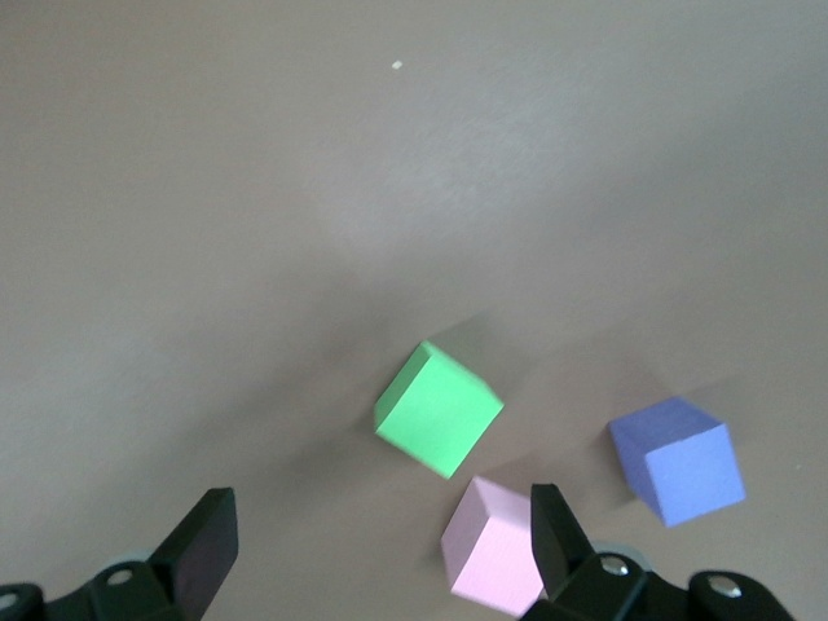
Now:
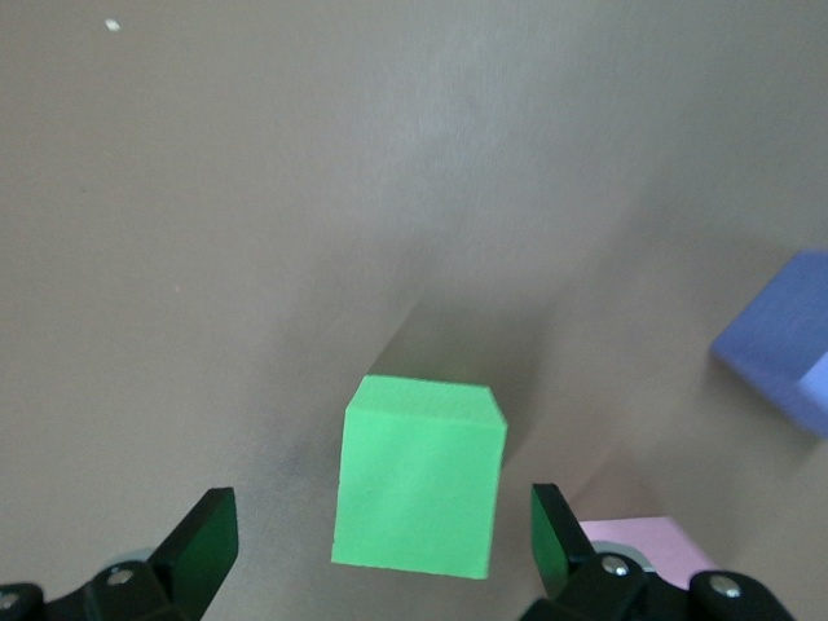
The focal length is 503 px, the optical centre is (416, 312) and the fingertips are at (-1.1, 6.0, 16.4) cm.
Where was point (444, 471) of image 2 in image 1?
[460, 413]
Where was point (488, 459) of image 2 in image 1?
[485, 418]
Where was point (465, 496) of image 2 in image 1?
[463, 430]
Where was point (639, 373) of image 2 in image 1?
[566, 417]
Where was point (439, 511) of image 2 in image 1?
[446, 432]
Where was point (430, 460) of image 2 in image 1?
[457, 404]
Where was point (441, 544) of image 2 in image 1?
[438, 449]
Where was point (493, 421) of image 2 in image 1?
[496, 400]
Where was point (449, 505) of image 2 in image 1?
[453, 431]
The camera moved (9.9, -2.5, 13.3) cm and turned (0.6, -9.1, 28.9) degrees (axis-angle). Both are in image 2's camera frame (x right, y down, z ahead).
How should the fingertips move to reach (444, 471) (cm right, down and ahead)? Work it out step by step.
Match in image 1: (460, 413)
Lens distortion: small
With the camera's turn undone = (460, 413) rotated by (-0.6, 9.1, -28.9) degrees = (586, 366)
Disparity in x = 586 − 444 = 142 px
Pixels from centre = 586 − 416 = 170 px
Depth = (focal length × move right − pixels from centre × move ahead) / disparity = (503 × 9.9 − 170 × 13.3) / 142 = (4979.7 − 2261) / 142 = 2718.7 / 142 = 19.1 cm
Right of the camera = (x − centre x) × depth / focal length = (444 − 416) × 19.1 / 503 = 1.1 cm
Down from the camera = (y − centre y) × depth / focal length = (471 − 312) × 19.1 / 503 = 6.0 cm
Offset = (right, down, depth) − fingertips = (1.1, 6.0, 19.1) − (-1.1, 6.0, 16.4) = (2.2, 0.0, 2.7) cm
Would closing now pinch that exact spot? no
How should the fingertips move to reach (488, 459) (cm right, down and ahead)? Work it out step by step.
Match in image 1: (485, 418)
Lens distortion: small
With the camera's turn undone = (485, 418) rotated by (-0.6, 9.1, -28.9) degrees = (612, 359)
Disparity in x = 612 − 488 = 124 px
Pixels from centre = 612 − 416 = 196 px
Depth = (focal length × move right − pixels from centre × move ahead) / disparity = (503 × 9.9 − 196 × 13.3) / 124 = (4979.7 − 2606.8) / 124 = 2372.9 / 124 = 19.1 cm
Right of the camera = (x − centre x) × depth / focal length = (488 − 416) × 19.1 / 503 = 2.7 cm
Down from the camera = (y − centre y) × depth / focal length = (459 − 312) × 19.1 / 503 = 5.6 cm
Offset = (right, down, depth) − fingertips = (2.7, 5.6, 19.1) − (-1.1, 6.0, 16.4) = (3.8, -0.4, 2.7) cm
Would closing now pinch that exact spot? no
